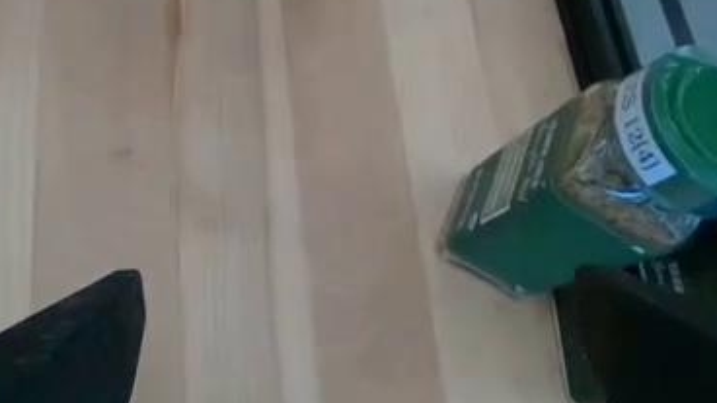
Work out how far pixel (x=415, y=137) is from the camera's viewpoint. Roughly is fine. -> about 27 centimetres
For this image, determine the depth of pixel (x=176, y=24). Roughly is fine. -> about 25 centimetres
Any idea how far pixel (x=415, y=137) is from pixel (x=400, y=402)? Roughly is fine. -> about 11 centimetres
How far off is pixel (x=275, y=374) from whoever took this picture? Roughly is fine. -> about 21 centimetres
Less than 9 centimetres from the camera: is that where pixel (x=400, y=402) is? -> nope
